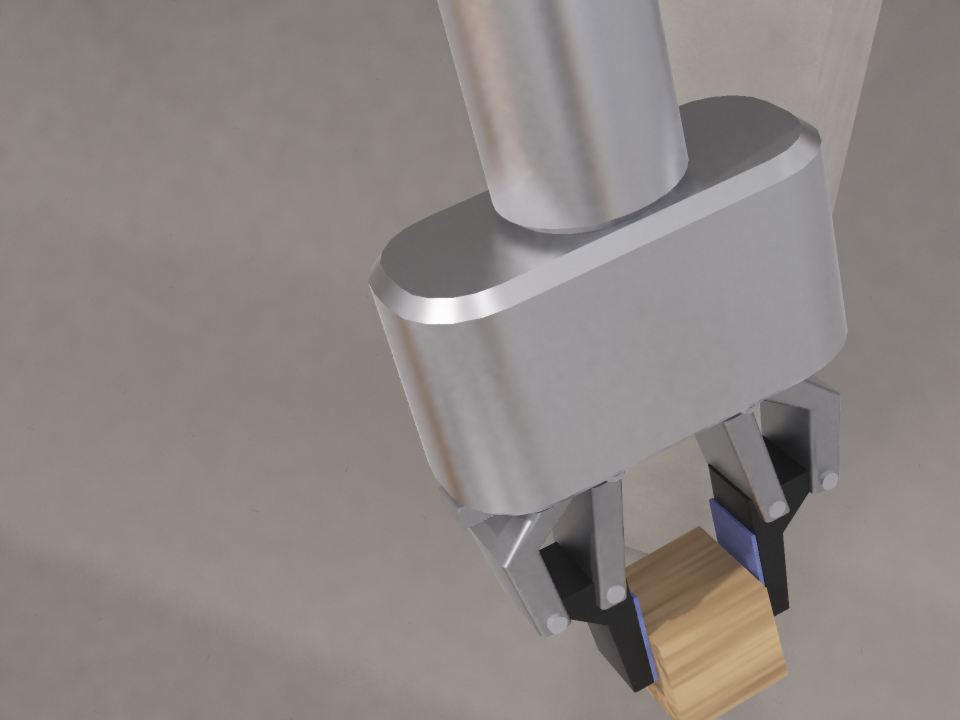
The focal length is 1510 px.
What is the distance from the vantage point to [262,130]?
7.539ft

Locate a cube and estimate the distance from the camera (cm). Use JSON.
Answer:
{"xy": [705, 627], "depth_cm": 35.4}

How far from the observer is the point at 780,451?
36.4 centimetres

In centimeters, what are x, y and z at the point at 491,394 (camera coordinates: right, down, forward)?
(0.2, 0.7, 29.4)

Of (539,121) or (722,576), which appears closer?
(539,121)

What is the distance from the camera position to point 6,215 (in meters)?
2.10

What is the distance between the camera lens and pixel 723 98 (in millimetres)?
329

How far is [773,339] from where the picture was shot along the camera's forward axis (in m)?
0.32

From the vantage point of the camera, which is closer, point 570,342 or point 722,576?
point 570,342

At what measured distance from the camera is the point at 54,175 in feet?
7.17

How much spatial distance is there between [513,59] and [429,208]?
1894mm

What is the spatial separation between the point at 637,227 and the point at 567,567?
0.303ft

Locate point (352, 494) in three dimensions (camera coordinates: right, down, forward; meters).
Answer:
(-0.145, 0.153, 1.723)

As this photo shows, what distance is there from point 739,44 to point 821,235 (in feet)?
3.22

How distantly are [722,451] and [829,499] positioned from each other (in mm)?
1448

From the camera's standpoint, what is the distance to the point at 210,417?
1.81 metres

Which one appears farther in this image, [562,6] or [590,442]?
[590,442]

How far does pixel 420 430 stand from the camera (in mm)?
320
